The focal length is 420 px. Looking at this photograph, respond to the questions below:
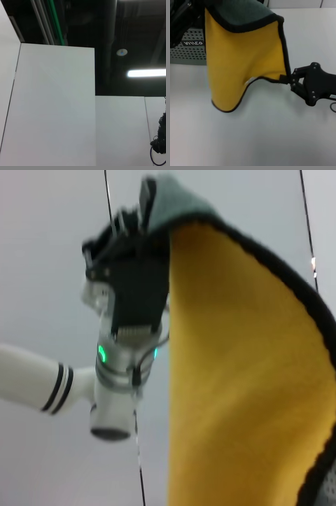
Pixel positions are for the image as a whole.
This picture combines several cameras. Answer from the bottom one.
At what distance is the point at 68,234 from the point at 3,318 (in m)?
0.191

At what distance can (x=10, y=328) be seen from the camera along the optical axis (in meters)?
0.766

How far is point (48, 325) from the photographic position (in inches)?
30.59

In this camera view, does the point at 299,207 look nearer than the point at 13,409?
No

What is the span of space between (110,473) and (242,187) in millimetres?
618

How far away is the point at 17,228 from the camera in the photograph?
0.775 m

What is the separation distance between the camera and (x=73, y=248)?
793 mm

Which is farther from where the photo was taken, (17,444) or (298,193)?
(298,193)

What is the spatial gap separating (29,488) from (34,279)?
367 millimetres

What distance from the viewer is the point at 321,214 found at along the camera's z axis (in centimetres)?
84.6

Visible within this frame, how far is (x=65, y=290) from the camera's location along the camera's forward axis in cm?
78.6

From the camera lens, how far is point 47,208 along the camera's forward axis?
787 millimetres

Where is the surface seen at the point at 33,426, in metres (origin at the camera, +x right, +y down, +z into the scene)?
(-0.233, 0.155, 0.756)

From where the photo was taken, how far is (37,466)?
0.751 meters

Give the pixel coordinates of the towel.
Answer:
(239,380)

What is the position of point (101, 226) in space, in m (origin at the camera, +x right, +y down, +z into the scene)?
(-0.125, -0.208, 0.805)

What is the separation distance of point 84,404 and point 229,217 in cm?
46.4
